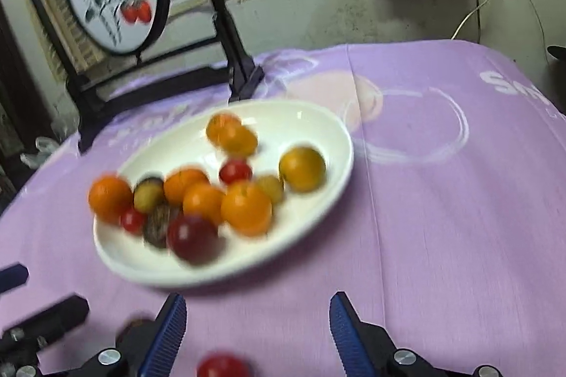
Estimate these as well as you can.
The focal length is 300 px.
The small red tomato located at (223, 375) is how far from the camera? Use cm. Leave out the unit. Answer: 14.8
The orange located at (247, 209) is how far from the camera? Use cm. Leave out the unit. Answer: 21.4
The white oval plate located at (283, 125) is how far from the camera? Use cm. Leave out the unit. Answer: 32.2
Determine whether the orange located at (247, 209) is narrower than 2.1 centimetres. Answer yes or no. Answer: no
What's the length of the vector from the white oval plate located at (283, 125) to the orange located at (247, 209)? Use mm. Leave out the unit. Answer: 150
